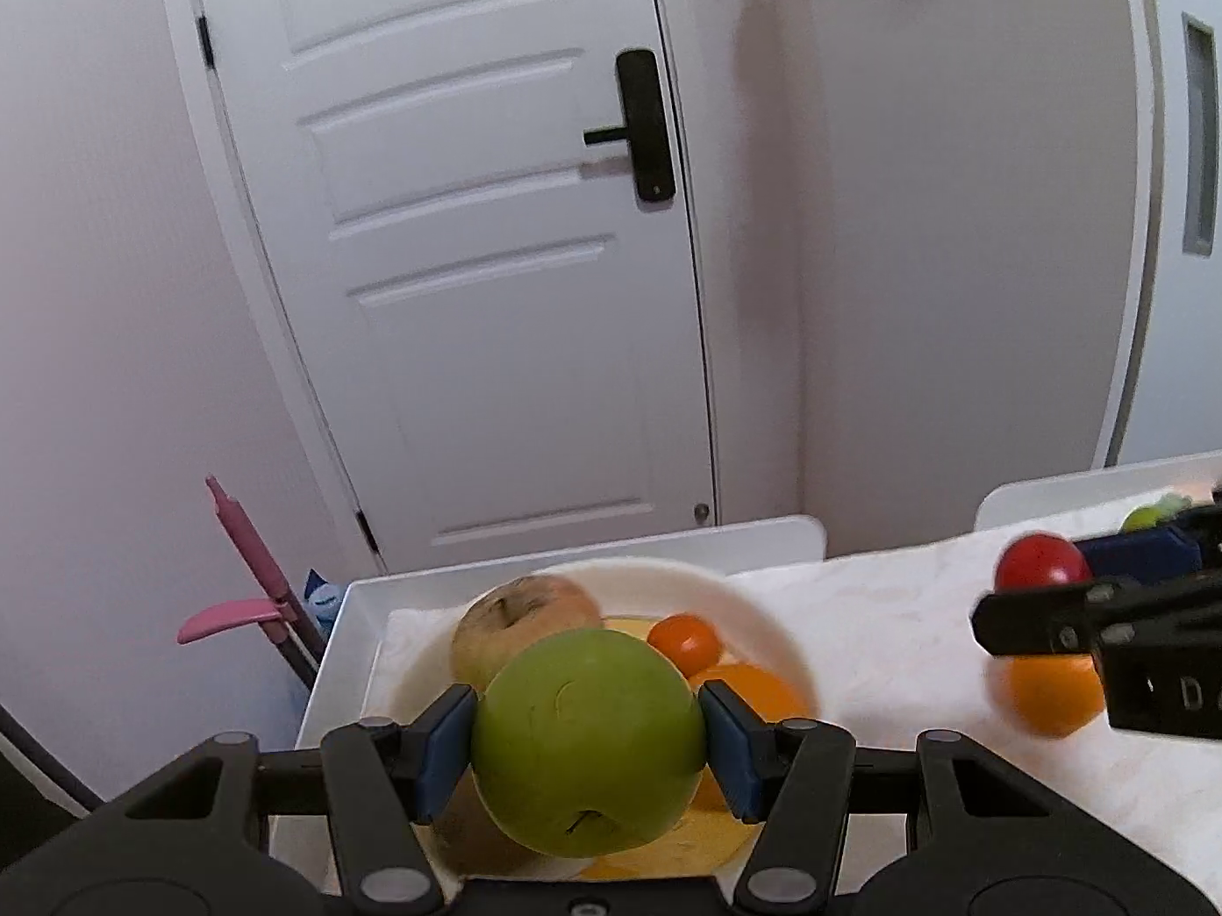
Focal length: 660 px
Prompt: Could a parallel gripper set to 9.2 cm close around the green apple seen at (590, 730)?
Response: yes

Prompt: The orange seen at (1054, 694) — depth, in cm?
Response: about 23.2 cm

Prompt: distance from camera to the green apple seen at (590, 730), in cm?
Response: about 12.2 cm

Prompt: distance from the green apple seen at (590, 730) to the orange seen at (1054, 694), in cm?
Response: about 23.5 cm

